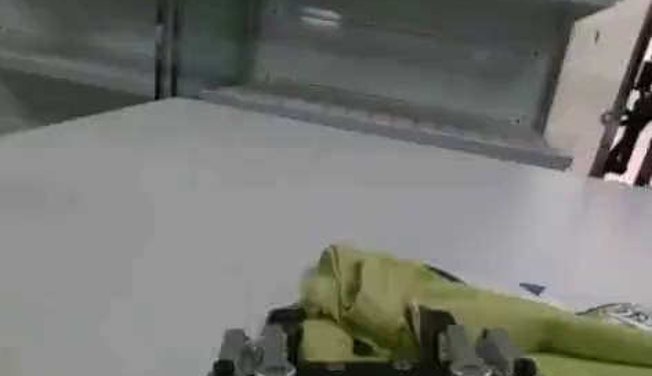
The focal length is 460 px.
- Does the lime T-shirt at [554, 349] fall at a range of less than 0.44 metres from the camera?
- yes
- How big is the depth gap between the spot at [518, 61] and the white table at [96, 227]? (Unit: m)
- Just about 1.043 metres.
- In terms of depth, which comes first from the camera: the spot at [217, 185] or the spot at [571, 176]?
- Going with the spot at [217, 185].
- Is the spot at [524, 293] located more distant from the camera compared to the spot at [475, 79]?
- no
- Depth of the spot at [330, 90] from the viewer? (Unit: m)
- 1.412 metres.
